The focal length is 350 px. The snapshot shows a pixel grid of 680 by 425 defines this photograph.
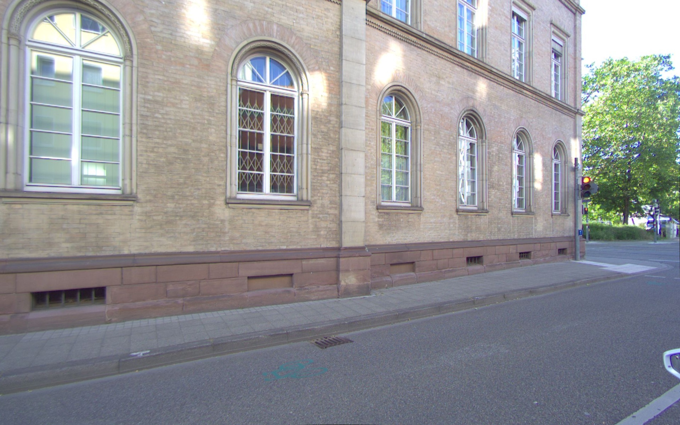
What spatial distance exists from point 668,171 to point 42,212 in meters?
48.0

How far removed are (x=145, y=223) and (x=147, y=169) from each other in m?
0.81

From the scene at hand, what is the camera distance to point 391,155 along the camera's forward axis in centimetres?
848

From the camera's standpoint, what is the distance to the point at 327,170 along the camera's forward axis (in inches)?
272

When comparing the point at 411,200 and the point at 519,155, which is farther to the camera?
the point at 519,155

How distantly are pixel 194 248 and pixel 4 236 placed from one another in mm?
2334

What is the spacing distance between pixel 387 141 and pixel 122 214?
5.70 meters

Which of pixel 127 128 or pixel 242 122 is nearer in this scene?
pixel 127 128

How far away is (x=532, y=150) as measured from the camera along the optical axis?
12.5 meters

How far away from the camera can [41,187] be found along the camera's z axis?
195 inches

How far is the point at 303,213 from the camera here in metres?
6.64

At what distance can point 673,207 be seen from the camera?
1615 inches

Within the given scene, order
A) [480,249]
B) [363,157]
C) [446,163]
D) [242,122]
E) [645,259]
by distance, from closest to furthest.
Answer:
[242,122], [363,157], [446,163], [480,249], [645,259]

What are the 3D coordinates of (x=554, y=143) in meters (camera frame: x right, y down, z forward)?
(8.53, -2.75, 14.05)

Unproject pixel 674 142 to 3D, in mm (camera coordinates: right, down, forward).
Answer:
(29168, -6081, 30609)

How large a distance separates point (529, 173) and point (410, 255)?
22.5 feet

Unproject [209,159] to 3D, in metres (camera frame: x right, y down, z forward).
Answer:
(-2.20, -0.88, 5.79)

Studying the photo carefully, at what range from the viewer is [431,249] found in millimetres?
8894

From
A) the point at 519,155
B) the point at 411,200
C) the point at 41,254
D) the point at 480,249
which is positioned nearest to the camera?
the point at 41,254

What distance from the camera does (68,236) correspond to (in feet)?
16.1

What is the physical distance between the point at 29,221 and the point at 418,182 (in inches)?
291

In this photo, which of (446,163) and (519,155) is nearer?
(446,163)

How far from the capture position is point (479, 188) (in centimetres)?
1056
